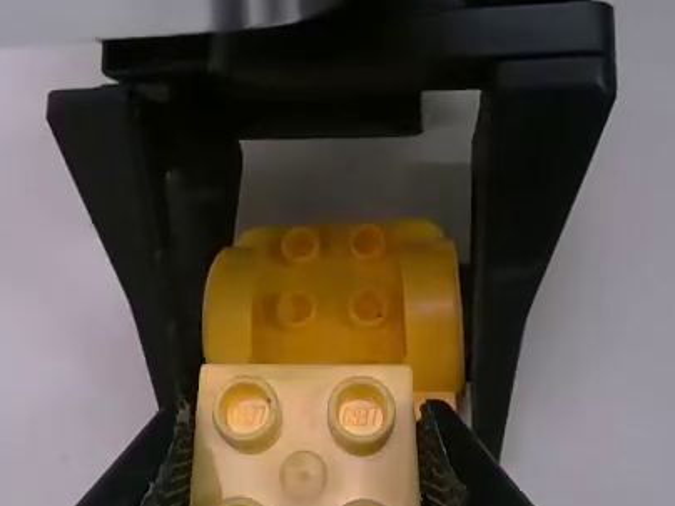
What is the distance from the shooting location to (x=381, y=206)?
18.4 centimetres

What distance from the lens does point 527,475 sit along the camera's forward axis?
14.9cm

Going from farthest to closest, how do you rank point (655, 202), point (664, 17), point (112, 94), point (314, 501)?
point (664, 17) → point (655, 202) → point (112, 94) → point (314, 501)

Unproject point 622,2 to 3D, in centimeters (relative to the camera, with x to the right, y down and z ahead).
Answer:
(9.0, -7.9, 20.5)

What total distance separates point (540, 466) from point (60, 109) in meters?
0.12

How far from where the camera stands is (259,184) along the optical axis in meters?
0.19

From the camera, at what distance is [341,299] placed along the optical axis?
0.14 meters

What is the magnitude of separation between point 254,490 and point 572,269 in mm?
109

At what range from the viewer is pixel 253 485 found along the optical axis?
9.2cm

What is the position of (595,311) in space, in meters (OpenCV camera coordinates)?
(0.062, 0.014, 0.163)

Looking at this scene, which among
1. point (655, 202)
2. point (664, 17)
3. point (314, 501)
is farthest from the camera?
point (664, 17)

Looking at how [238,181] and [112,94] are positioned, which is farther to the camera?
[238,181]

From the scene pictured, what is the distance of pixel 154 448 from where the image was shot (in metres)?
0.08

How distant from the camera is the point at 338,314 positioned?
5.64 inches

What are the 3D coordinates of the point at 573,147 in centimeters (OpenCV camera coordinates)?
(3.8, -1.7, 10.7)

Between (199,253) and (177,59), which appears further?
(199,253)

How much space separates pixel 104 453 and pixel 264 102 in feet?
0.32

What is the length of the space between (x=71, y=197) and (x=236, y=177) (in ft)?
0.20

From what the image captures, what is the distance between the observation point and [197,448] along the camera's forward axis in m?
0.09

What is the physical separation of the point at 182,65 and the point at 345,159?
80mm

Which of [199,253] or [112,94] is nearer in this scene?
[112,94]

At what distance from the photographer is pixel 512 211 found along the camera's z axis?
11.3cm

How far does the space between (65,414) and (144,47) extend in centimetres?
10.1
